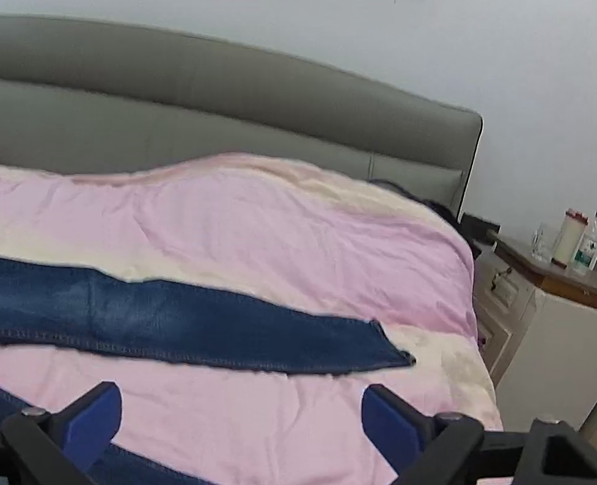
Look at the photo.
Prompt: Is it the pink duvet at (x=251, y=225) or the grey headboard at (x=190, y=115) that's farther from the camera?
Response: grey headboard

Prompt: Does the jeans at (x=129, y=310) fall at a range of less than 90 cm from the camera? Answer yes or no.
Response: Yes

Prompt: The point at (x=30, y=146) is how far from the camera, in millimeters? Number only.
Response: 1161

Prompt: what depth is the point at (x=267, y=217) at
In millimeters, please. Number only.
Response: 1024

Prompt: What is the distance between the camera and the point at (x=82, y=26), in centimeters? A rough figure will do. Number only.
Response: 122

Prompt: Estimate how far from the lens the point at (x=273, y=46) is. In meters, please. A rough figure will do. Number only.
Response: 1.36

